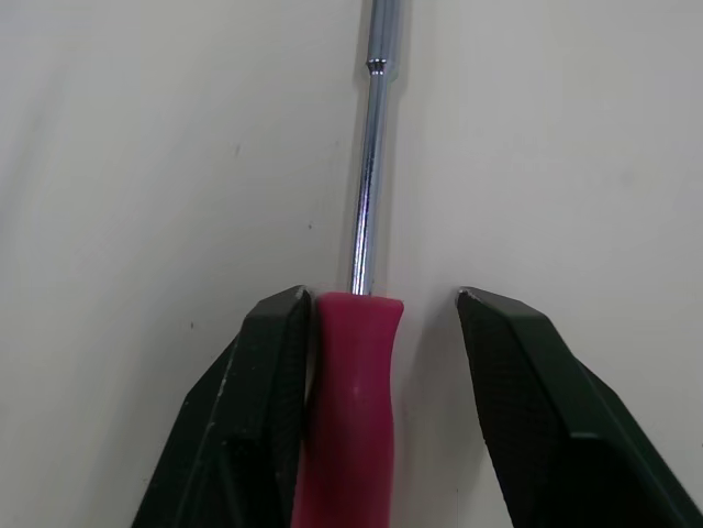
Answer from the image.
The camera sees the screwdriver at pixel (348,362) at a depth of 9.2 cm.
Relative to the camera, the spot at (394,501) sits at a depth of 8.9 cm.
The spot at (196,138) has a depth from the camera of 10.4 cm.
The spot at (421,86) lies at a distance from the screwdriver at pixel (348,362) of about 7.0 cm.
